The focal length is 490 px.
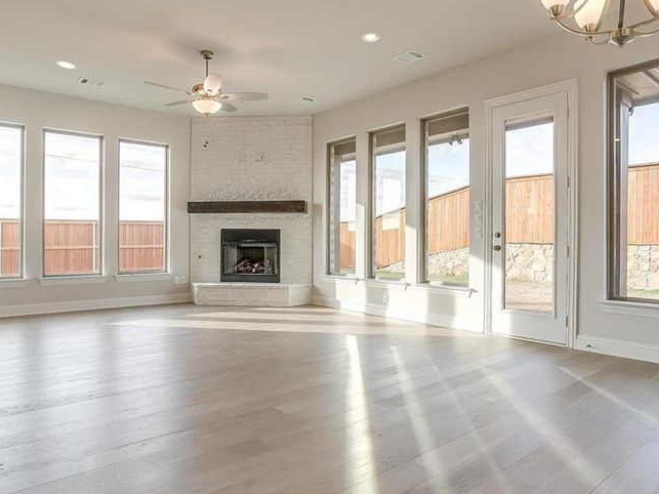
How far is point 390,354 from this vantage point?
4357 millimetres

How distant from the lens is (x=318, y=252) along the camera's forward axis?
26.0ft

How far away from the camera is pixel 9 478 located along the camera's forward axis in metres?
2.08

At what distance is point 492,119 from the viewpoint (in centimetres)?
528

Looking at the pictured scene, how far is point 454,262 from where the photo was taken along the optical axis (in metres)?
5.83

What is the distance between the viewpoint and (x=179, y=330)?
5552 millimetres

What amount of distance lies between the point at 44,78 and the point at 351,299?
195 inches

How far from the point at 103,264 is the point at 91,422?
17.2 ft

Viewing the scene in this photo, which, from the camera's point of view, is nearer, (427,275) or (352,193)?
(427,275)

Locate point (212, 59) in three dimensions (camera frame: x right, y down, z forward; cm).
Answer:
(-130, -209, 558)

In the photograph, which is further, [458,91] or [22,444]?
[458,91]

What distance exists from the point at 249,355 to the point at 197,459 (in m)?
2.12

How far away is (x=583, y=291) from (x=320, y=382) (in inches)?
107

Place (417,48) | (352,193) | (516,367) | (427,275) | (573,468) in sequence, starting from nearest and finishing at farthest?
1. (573,468)
2. (516,367)
3. (417,48)
4. (427,275)
5. (352,193)

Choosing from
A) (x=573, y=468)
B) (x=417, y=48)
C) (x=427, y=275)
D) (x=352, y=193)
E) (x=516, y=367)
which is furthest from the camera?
(x=352, y=193)

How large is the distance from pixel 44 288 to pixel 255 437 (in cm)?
576

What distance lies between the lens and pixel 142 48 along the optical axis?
5.30m

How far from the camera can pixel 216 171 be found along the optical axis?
8.18 m

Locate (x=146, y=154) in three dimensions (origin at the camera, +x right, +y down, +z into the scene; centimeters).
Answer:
(-291, -147, 796)

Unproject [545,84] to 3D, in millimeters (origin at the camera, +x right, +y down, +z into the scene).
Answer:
(2154, -1611, 4794)

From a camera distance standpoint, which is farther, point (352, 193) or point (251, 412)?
point (352, 193)

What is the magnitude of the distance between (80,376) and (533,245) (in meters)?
4.24

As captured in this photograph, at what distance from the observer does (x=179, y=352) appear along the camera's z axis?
4.45m
